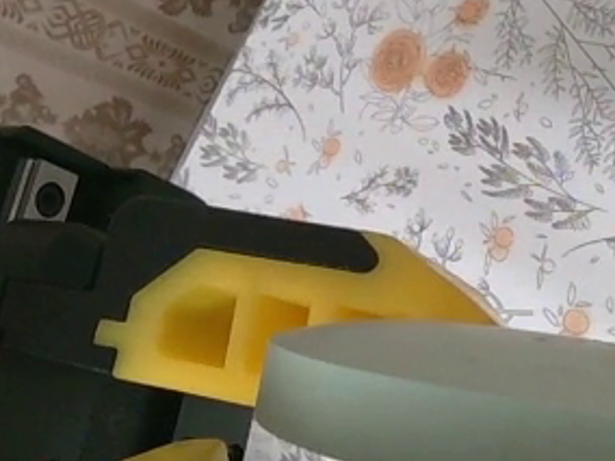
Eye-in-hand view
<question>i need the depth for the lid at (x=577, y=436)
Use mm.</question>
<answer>65 millimeters</answer>
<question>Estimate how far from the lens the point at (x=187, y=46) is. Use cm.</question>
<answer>66.7 centimeters</answer>
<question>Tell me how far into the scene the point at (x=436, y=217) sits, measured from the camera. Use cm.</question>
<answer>45.3 centimeters</answer>
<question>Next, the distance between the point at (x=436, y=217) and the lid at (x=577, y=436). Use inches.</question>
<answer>15.4 inches</answer>
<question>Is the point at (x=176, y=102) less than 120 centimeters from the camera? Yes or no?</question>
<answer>yes</answer>
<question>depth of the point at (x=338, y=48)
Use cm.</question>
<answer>53.5 centimeters</answer>
